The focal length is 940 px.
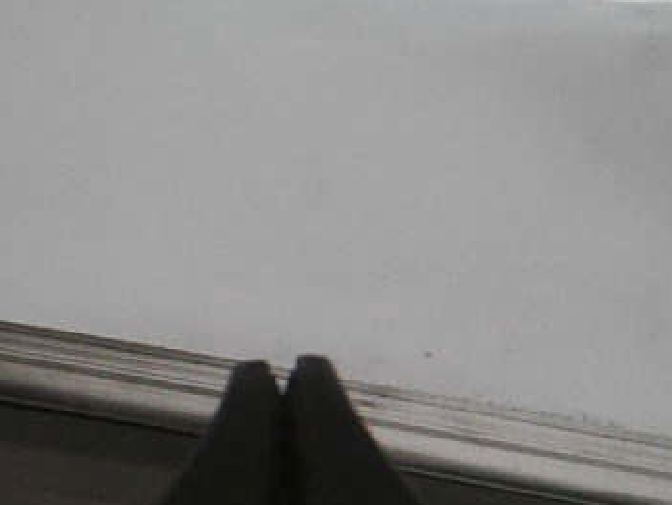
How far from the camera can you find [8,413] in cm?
28.6

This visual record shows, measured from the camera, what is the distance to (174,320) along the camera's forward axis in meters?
0.278

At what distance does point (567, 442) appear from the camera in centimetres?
27.3

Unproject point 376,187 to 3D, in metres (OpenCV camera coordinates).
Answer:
(0.012, -0.020, 0.287)

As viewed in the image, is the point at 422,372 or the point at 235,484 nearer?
the point at 235,484

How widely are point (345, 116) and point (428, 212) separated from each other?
0.129 ft

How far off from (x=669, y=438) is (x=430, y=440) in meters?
0.067

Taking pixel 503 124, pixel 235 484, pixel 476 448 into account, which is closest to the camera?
pixel 235 484

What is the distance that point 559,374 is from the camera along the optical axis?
278 millimetres

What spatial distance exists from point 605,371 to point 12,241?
0.178 metres

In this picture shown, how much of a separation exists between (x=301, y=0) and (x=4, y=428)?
0.164m

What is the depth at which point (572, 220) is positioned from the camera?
11.25 inches

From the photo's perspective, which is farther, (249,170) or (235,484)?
(249,170)

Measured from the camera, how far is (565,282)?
0.283 metres

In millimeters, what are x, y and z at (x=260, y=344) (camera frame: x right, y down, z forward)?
(-22, 27, 278)

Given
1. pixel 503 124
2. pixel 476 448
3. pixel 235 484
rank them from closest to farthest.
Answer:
pixel 235 484 → pixel 476 448 → pixel 503 124

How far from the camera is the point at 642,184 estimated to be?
0.288 meters

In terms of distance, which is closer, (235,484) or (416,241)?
(235,484)

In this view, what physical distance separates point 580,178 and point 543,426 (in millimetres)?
74

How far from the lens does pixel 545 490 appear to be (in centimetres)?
27.1

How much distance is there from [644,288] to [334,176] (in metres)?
0.096

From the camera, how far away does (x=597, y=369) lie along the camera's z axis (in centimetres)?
27.9

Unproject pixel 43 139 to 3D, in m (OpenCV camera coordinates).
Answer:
(-0.091, -0.035, 0.287)
